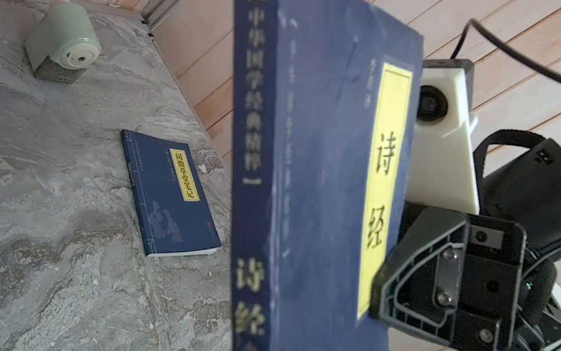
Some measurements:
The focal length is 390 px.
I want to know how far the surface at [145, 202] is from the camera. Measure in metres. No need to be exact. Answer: 0.54
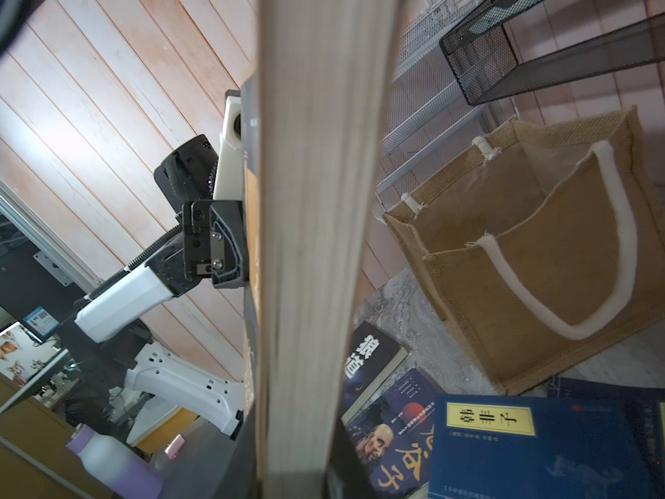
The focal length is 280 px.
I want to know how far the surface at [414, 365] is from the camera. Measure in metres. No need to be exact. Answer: 0.54
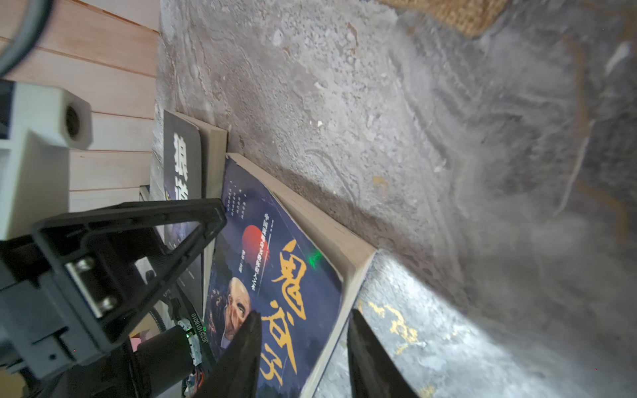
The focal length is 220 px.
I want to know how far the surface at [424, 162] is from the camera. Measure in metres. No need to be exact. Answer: 0.10
